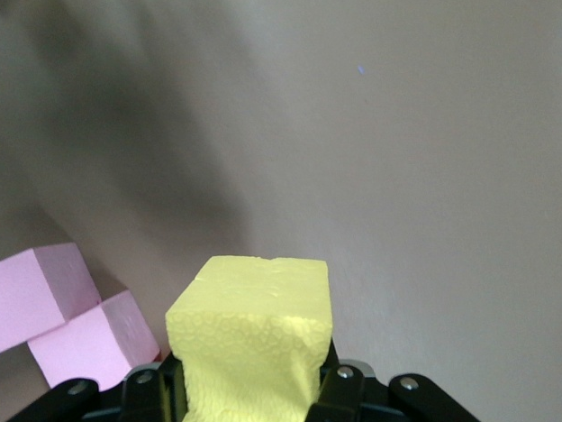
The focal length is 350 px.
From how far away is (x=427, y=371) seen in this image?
1.095 ft

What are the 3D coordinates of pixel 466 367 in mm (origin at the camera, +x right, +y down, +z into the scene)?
(181, 153, 337)

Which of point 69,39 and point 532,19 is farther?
point 532,19

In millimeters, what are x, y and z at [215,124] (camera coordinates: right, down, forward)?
(-60, -79, 319)

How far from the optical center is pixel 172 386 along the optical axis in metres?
0.116

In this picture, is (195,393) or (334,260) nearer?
(195,393)

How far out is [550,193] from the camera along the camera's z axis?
0.344 m

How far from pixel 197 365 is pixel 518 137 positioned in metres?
0.365

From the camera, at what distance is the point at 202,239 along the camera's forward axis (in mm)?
319

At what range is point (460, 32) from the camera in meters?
0.335

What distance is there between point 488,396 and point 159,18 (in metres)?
0.476

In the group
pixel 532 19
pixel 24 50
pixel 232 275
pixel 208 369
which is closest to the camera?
pixel 208 369

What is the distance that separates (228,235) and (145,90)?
0.497 ft

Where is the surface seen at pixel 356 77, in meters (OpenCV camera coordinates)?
(0.071, -0.125, 0.328)

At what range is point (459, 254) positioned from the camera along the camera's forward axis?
337 mm

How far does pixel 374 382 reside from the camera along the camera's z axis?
11.5 centimetres

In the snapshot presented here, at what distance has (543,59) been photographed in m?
0.341

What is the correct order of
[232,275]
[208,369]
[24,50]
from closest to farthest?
[208,369]
[232,275]
[24,50]

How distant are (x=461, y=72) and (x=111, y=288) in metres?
0.387

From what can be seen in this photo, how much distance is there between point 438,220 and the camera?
1.099 feet

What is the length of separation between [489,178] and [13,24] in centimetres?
46.1

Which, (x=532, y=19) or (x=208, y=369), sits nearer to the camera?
(x=208, y=369)

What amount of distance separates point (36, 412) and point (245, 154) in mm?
253
